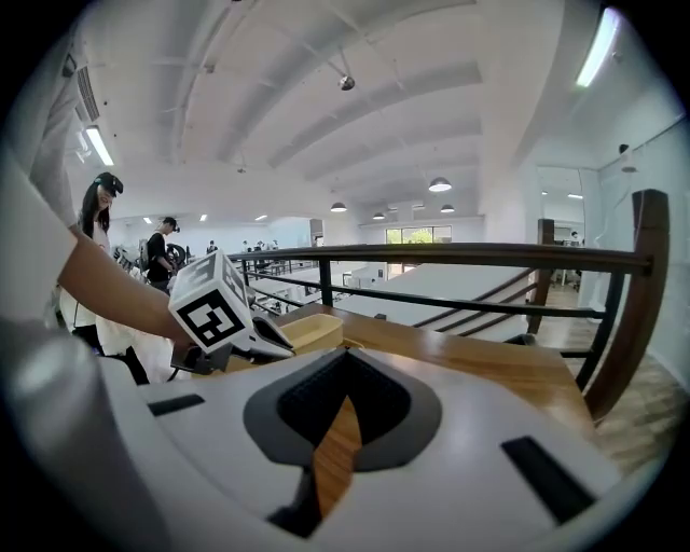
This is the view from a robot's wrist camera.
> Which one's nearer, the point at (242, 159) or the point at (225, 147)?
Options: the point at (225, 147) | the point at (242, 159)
the point at (225, 147)
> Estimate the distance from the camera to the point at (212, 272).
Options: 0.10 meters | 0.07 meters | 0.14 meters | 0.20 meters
0.14 meters
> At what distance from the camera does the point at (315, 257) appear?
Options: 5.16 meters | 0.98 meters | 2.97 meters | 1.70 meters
0.98 meters
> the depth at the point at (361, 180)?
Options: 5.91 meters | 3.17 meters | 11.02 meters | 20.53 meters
5.91 meters
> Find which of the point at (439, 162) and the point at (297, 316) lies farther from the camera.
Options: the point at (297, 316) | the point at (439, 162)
the point at (439, 162)
